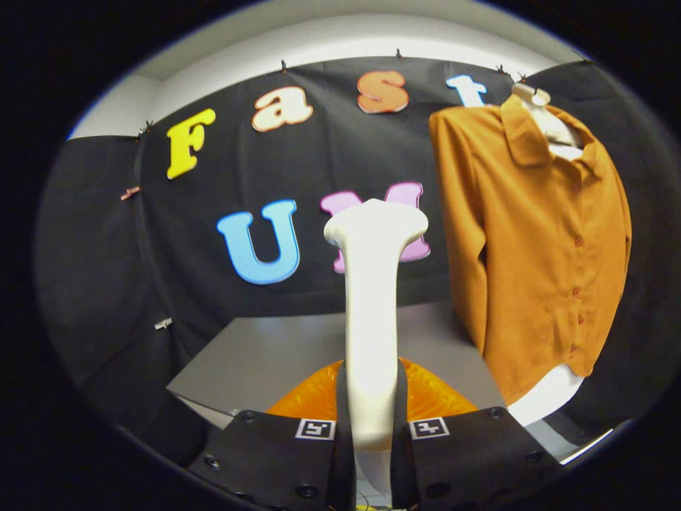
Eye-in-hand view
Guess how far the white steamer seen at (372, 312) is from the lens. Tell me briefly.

The distance from the camera to the white steamer seen at (372, 312) is 4.8 inches.

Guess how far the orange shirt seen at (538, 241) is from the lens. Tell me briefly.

The distance from the camera to the orange shirt seen at (538, 241) is 9.5 inches.

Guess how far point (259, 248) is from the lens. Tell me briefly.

The distance from the camera to point (259, 248) is 32.2 inches.

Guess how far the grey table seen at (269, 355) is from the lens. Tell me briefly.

The distance from the camera to the grey table seen at (269, 355) is 14.4 inches.

